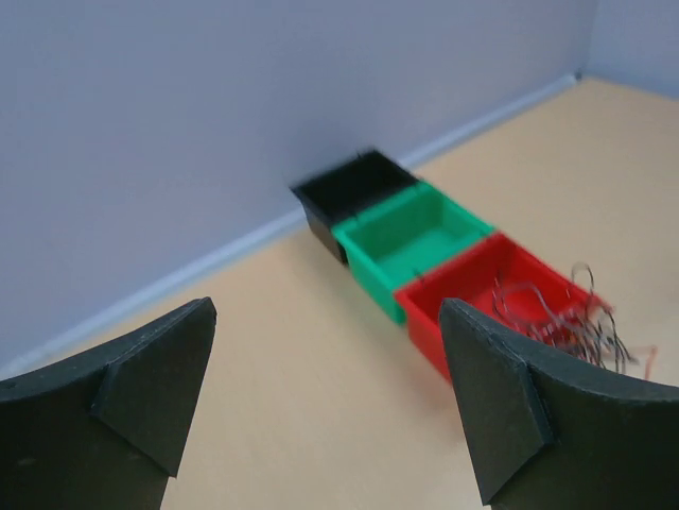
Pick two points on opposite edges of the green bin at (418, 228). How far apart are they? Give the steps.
True size ≈ 16.4 cm
Opposite edges: (359, 284), (445, 195)
Apparent size = √((445 - 359)² + (284 - 195)²) = 124 px
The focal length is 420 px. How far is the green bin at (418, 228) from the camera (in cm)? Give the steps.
Distance = focal length · true size / apparent size = 420 · 16.4 / 124 = 55.5 cm
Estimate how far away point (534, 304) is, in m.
0.450
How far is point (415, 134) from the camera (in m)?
0.695
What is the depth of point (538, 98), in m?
0.781
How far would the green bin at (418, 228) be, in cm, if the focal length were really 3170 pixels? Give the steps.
Distance = focal length · true size / apparent size = 3170 · 16.4 / 124 = 419.3 cm
